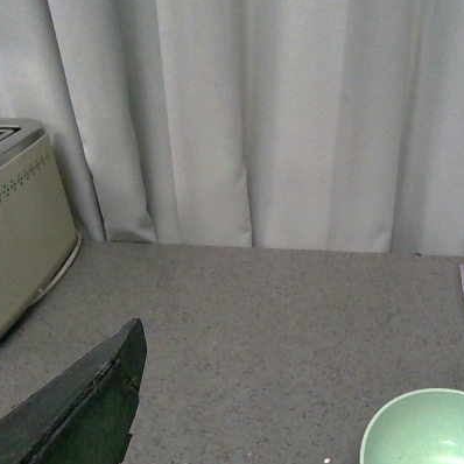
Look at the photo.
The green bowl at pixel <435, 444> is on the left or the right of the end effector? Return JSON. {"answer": "right"}
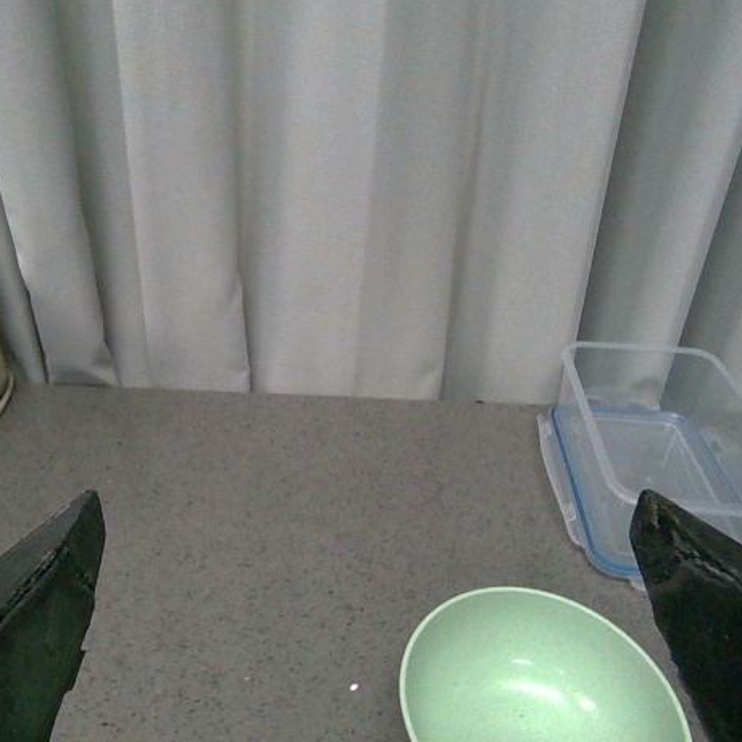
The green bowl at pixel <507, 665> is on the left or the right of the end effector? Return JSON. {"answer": "right"}
